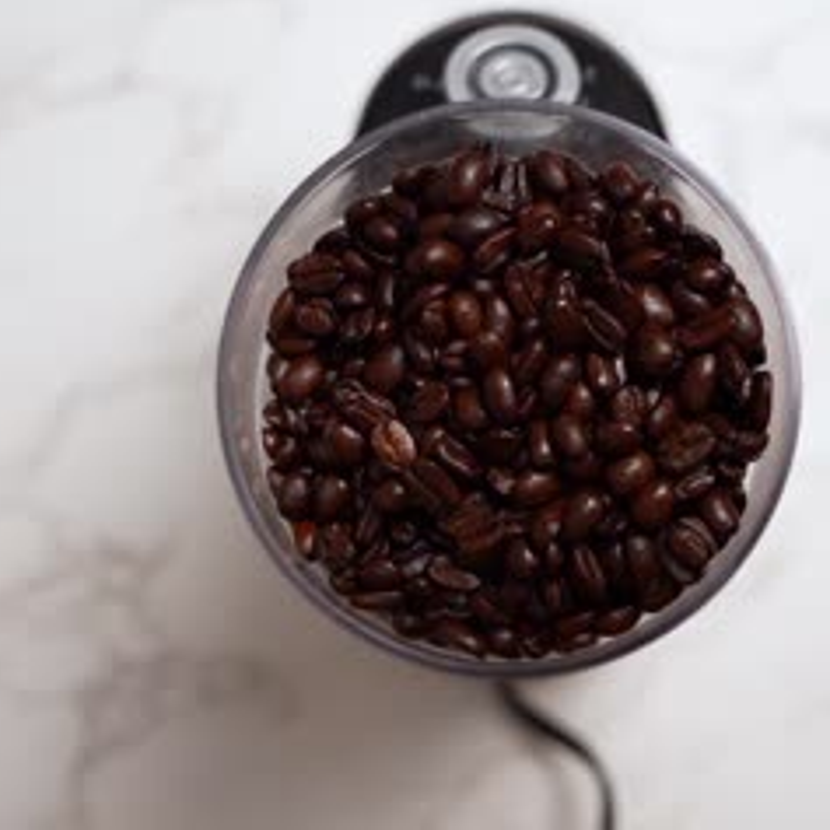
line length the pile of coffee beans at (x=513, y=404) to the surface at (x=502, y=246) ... 3.2 cm
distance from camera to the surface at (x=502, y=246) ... 43.7 cm
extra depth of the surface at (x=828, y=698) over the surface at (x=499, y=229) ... 8.9 cm
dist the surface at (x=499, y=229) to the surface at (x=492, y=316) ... 1.7 cm
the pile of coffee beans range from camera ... 43.1 cm
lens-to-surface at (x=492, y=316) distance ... 43.6 cm
